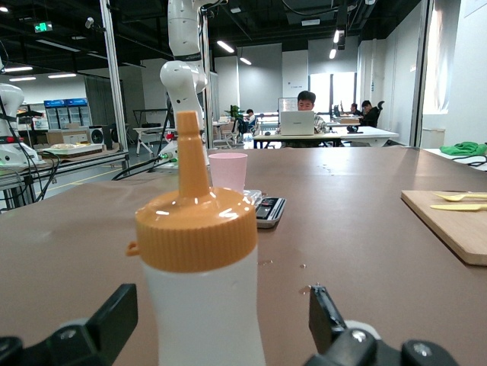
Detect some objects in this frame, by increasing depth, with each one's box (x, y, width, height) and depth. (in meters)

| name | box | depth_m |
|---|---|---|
| orange-capped squeeze bottle | [127, 111, 138, 255] | 0.109 |
| wooden cutting board | [401, 191, 86, 75] | 0.433 |
| yellow plastic knife | [430, 204, 57, 7] | 0.536 |
| black and silver device | [256, 197, 30, 32] | 0.547 |
| pink plastic cup | [208, 152, 39, 41] | 0.549 |
| yellow plastic fork | [434, 193, 53, 9] | 0.581 |
| green cloth | [440, 142, 47, 14] | 1.323 |
| silver laptop | [280, 111, 34, 25] | 2.713 |

